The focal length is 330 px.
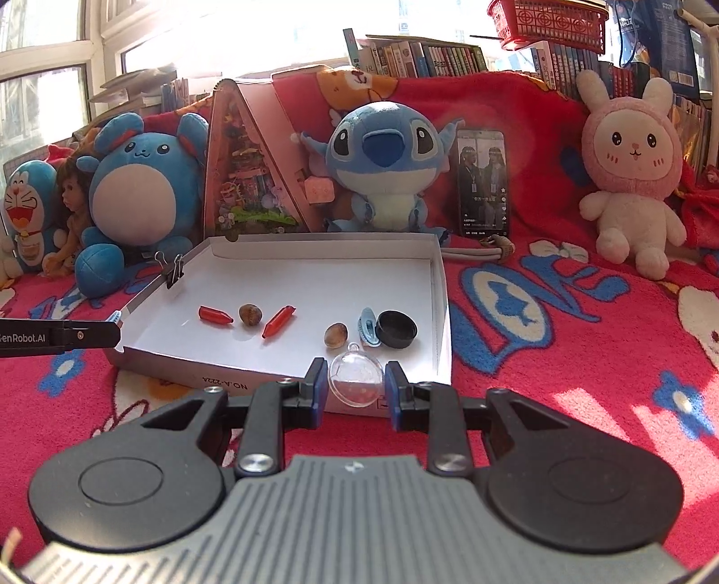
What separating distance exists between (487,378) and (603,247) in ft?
0.95

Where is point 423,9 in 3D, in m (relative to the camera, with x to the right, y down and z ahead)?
(0.142, -0.580, 0.513)

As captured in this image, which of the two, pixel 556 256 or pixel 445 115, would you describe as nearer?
pixel 556 256

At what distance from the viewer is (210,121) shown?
374mm

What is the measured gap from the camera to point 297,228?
44.0cm

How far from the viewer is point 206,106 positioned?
45.9 cm

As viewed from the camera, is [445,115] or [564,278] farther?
[445,115]

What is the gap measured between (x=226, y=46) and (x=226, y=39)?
20mm

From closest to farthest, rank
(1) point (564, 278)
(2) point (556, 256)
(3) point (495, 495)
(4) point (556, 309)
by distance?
(3) point (495, 495) → (4) point (556, 309) → (1) point (564, 278) → (2) point (556, 256)

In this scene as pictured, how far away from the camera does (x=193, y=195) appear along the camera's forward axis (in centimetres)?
44.3

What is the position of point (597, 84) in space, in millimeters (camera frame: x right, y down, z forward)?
(384, -320, 352)

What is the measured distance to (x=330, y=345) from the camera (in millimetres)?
270

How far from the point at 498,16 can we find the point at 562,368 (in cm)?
58.3

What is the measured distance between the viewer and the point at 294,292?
0.35 m

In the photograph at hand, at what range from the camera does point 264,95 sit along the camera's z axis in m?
0.40

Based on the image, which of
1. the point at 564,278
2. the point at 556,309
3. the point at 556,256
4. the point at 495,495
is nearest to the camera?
the point at 495,495

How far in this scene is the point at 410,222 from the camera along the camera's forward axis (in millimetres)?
412

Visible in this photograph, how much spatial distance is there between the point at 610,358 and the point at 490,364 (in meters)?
0.12

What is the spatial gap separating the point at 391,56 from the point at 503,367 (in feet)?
1.65

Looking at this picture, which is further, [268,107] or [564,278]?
[268,107]

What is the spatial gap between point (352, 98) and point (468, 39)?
0.25 metres

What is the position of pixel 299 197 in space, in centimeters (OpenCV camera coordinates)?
(-7.3, -11.6, 42.9)

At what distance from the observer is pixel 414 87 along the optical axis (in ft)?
1.45
